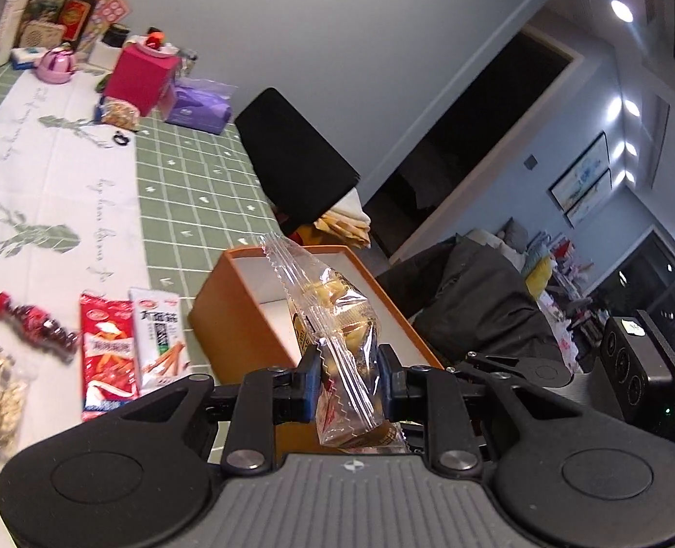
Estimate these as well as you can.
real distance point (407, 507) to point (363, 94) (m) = 1.36
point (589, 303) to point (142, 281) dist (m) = 4.43
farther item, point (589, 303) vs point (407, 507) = point (589, 303)
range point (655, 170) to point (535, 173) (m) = 2.11
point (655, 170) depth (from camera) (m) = 2.75
